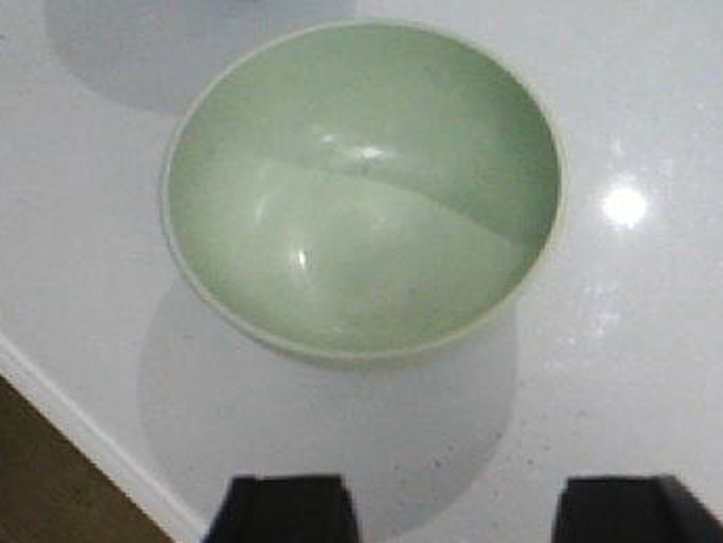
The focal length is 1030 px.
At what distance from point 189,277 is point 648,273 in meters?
0.17

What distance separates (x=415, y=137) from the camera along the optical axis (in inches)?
15.30

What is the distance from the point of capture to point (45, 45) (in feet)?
1.48

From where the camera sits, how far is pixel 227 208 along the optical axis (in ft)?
1.21

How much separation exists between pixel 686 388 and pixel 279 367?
0.14 metres

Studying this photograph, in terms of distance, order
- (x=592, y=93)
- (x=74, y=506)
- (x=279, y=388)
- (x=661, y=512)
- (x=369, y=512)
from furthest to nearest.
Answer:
(x=74, y=506)
(x=592, y=93)
(x=279, y=388)
(x=369, y=512)
(x=661, y=512)

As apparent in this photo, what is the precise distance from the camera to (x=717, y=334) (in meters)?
0.37

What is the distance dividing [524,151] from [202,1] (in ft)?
0.59

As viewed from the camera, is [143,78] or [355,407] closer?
[355,407]

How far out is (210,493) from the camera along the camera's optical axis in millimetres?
355

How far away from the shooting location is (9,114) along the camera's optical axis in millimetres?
436

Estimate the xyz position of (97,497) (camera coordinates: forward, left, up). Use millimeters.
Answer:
(1183, 295, -254)

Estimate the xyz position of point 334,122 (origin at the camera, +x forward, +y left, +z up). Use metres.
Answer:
(0.389, 0.010, 0.056)

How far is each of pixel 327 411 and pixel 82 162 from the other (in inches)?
5.80

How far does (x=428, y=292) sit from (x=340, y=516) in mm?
270

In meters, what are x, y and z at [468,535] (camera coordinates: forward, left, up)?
(0.342, -0.036, -0.088)

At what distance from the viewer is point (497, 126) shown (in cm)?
36.7

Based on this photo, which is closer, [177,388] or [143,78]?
[177,388]

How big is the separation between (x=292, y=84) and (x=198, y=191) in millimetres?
54

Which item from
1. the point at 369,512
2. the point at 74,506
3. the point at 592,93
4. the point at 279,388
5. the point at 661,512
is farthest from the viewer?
the point at 74,506

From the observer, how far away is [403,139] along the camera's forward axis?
39.1 centimetres

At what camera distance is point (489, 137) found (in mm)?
371
